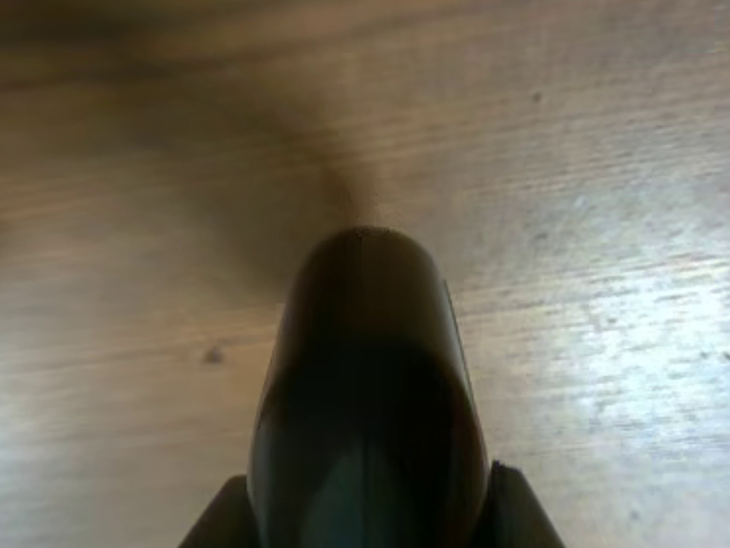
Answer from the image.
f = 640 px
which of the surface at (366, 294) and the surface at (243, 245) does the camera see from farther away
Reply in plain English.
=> Of the surface at (366, 294) and the surface at (243, 245), the more remote from the camera is the surface at (243, 245).
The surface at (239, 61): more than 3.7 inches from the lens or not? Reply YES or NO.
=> YES.
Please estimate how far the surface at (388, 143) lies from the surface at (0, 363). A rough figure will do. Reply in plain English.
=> The actual distance between the surface at (388, 143) and the surface at (0, 363) is close to 5 inches.
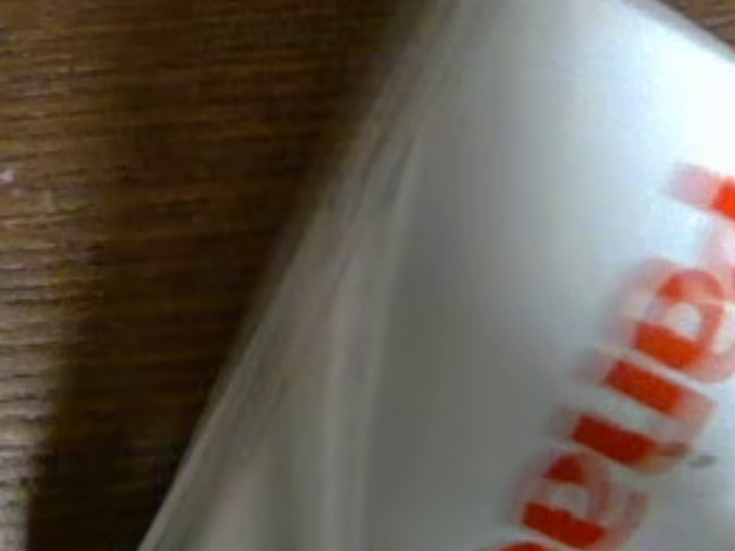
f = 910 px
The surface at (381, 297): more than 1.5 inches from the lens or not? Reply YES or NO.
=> YES.
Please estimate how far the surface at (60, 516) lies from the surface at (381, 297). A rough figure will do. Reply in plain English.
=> The actual distance between the surface at (60, 516) and the surface at (381, 297) is close to 2 inches.
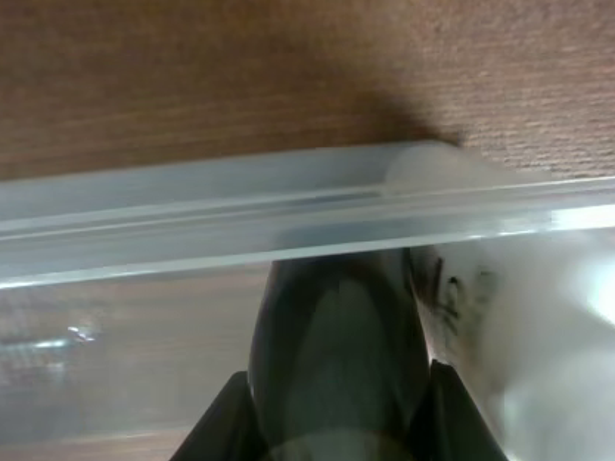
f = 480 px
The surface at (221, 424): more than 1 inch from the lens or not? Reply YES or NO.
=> YES.
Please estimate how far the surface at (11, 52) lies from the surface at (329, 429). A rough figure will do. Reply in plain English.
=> The actual distance between the surface at (11, 52) and the surface at (329, 429) is close to 6 inches.
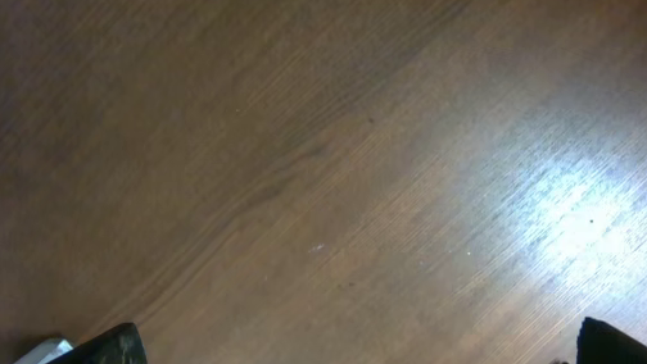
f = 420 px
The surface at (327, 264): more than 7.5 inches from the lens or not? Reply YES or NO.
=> YES.
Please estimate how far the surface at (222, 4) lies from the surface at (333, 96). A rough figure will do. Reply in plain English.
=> The actual distance between the surface at (222, 4) and the surface at (333, 96) is close to 4 inches.
